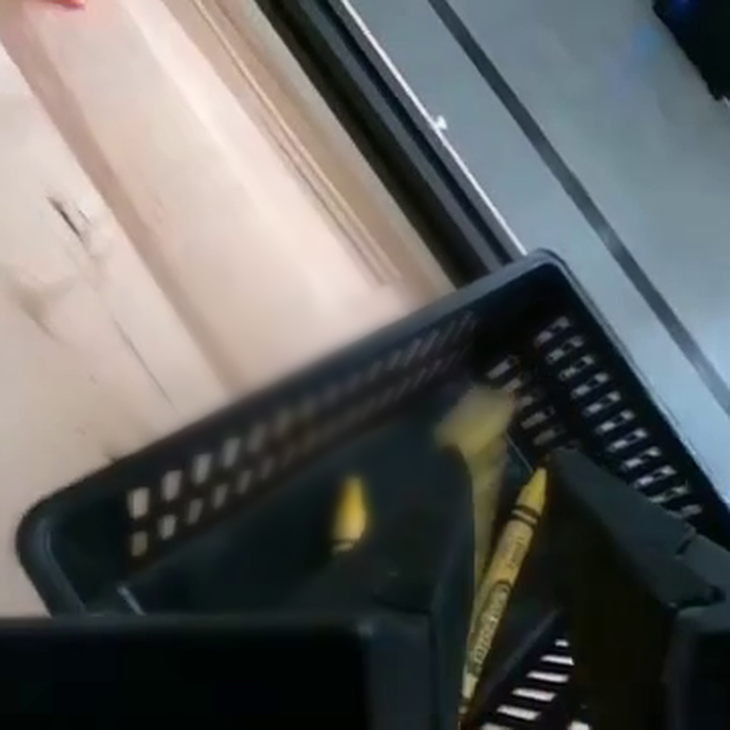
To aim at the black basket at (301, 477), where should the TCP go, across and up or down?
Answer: left by 0.054 m and down by 0.040 m
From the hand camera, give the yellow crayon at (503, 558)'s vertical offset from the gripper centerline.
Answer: down by 0.071 m
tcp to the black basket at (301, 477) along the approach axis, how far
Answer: 0.068 m
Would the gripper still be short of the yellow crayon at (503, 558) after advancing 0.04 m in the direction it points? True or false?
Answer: true
